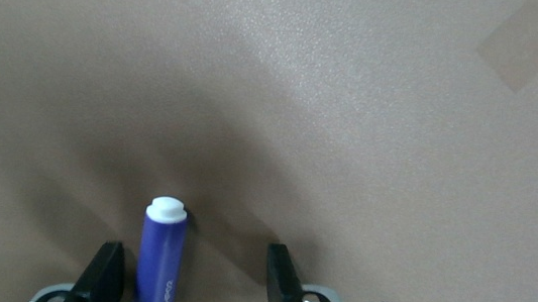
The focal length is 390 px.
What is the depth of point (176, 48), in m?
0.143
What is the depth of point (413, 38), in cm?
14.1
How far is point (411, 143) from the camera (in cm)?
14.5
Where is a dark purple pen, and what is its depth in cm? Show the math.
Position in the image: (156, 283)
Endpoints: (136, 273), (177, 279)
Apparent span = √((177 − 136)² + (279 − 273)²) = 41 px
Real span ≈ 1.5 cm
Depth = focal length × real span / apparent span = 390 × 1.5 / 41 = 14.3 cm
